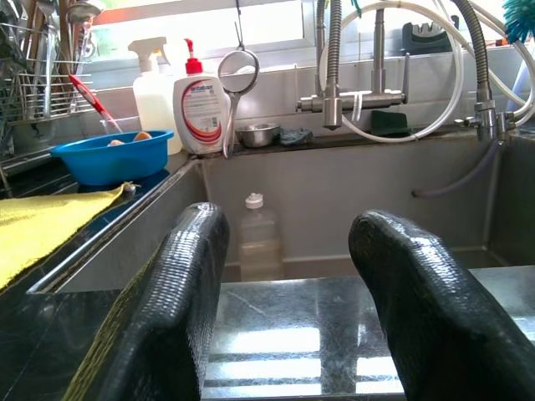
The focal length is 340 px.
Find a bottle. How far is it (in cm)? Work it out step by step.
Location: (261, 250)
Endpoints: (239, 238), (278, 235)
Size in pixels = sqrt((278 - 239)^2 + (238 - 235)^2) = 39 px
Real size: about 6.6 cm
Distance from the camera = focal length * real size / size in pixels = 340 * 6.6 / 39 = 57.5 cm
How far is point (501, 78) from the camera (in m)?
0.553
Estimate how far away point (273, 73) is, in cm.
59.6
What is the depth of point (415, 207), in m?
0.595
